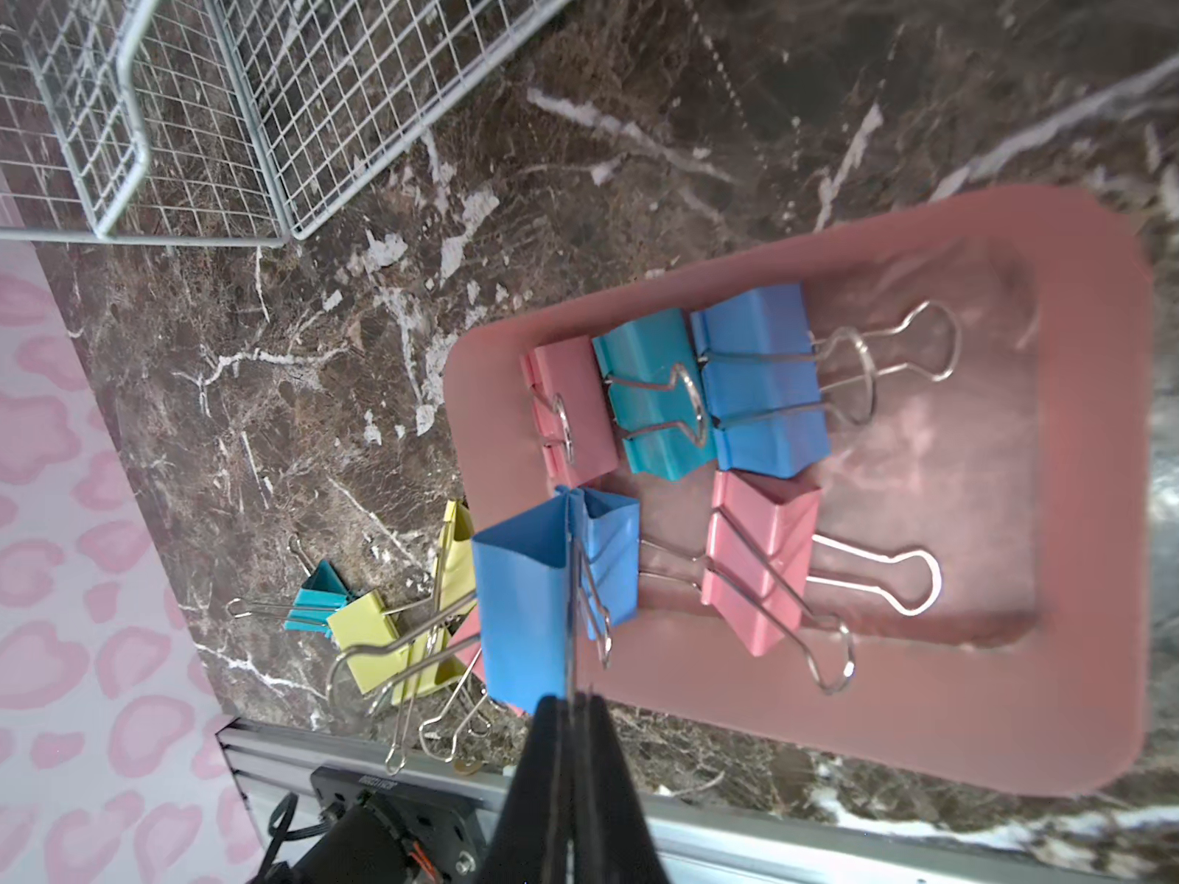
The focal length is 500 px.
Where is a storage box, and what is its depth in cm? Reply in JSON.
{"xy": [1074, 536], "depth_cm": 13.2}
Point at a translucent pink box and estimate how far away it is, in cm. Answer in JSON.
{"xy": [953, 689], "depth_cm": 15.6}
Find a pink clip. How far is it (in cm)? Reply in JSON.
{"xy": [761, 558], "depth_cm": 16.5}
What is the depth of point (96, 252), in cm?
40.9
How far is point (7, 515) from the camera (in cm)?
47.2
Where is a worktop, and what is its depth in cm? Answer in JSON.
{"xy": [264, 384], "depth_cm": 32.3}
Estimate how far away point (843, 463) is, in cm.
15.6
